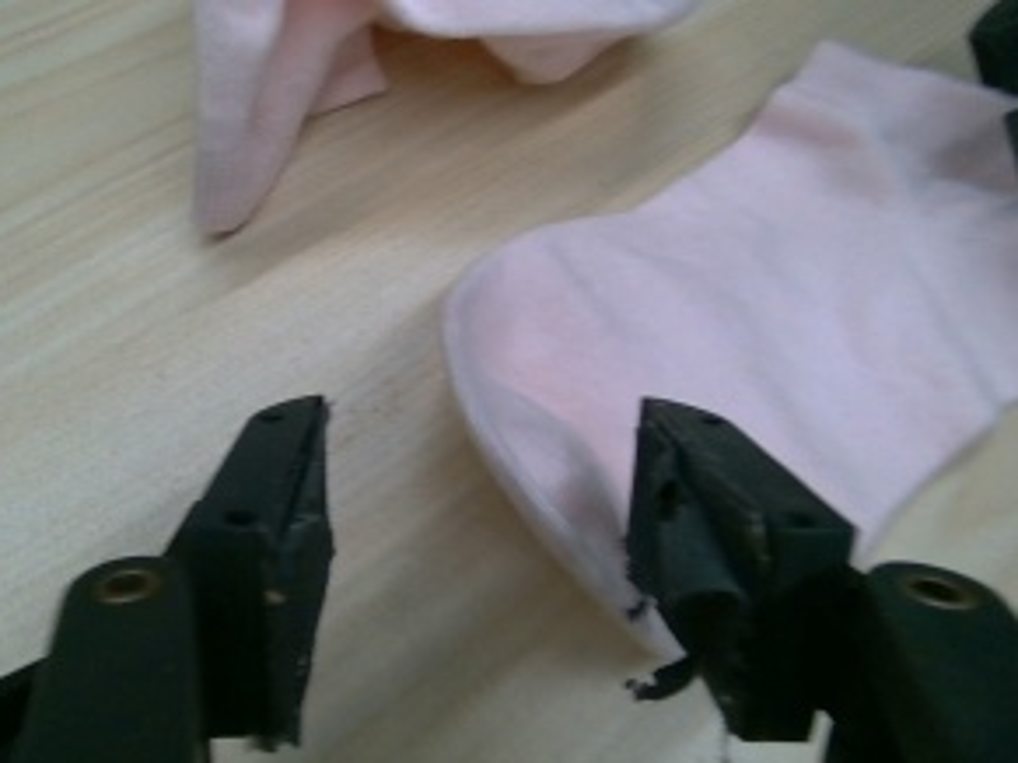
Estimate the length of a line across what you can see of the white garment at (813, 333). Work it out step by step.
Real size ≈ 8.4 cm
Opposite edges: (707, 164), (912, 490)
Apparent size = √((912 − 707)² + (490 − 164)²) = 385 px
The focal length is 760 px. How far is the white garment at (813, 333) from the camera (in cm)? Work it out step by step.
Depth = focal length × real size ÷ apparent size = 760 × 8.4 ÷ 385 = 16.6 cm
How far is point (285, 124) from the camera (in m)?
0.148
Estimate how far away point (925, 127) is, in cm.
18.4
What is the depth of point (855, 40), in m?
0.205
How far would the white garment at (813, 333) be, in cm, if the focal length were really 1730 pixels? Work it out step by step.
Depth = focal length × real size ÷ apparent size = 1730 × 8.4 ÷ 385 = 37.7 cm
